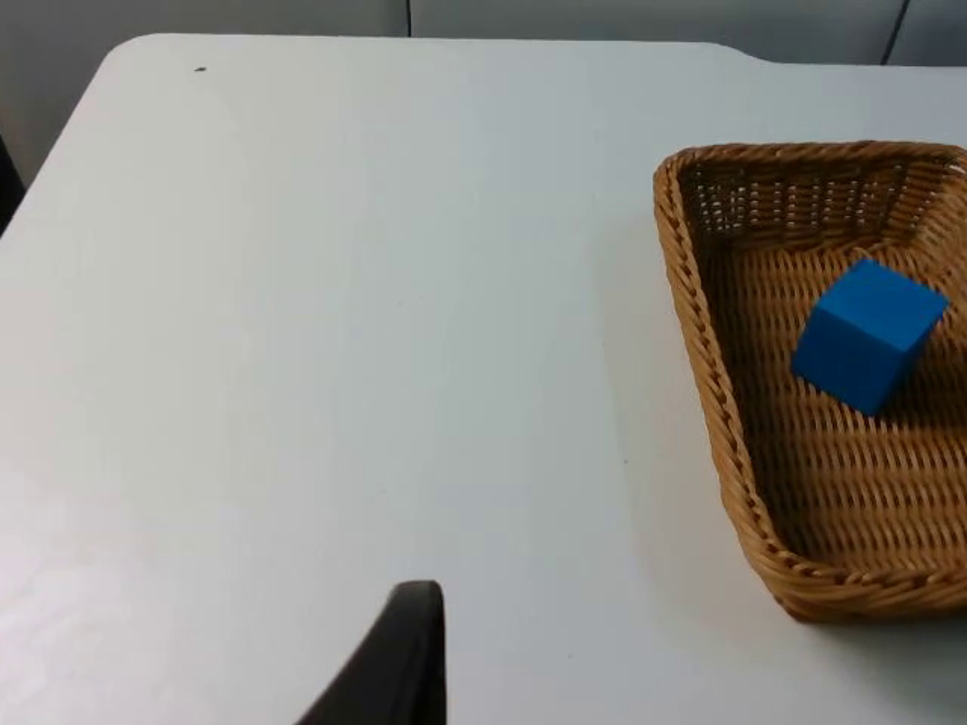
**What gripper opening do I need for the blue cube? I need it in centimetres. Roughly is fine.**
6

**Measure the blue cube located at (868, 333) to the basket located at (701, 348), straight line. I need it in centimetres. Roughly is fine.**
8

**Give me the depth of the basket. I need it in centimetres. Roughly is fine.**
46

**The blue cube is how far from the camera? I need it in centimetres. Roughly is fine.**
46

